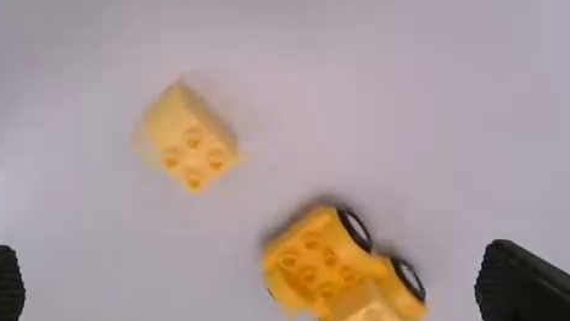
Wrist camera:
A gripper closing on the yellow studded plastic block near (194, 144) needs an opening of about 5cm.
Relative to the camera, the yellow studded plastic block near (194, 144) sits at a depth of 23cm.
